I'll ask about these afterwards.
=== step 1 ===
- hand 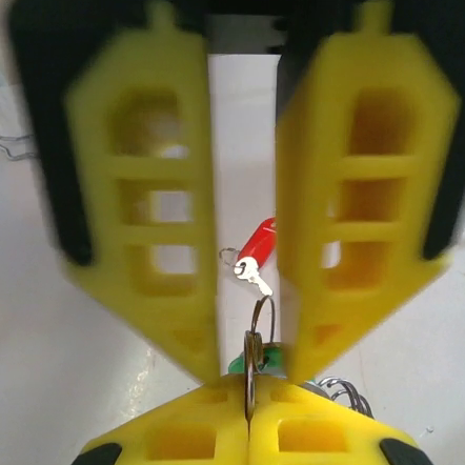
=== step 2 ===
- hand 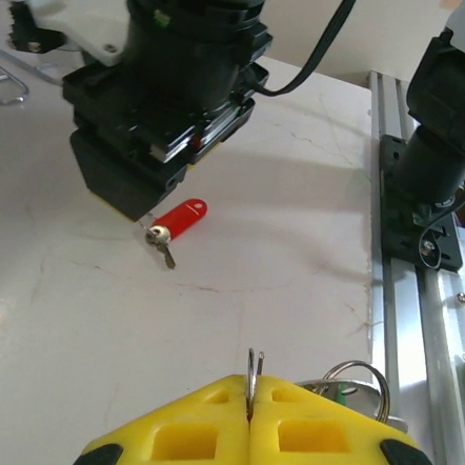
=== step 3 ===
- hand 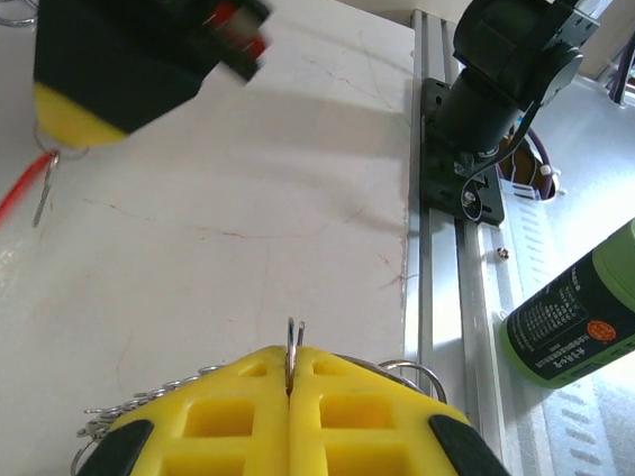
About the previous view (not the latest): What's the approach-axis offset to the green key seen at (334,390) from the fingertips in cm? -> 10.9
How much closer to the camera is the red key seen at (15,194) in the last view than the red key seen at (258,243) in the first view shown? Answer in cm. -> 5.0
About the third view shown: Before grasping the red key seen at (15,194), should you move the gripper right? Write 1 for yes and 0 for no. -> 0
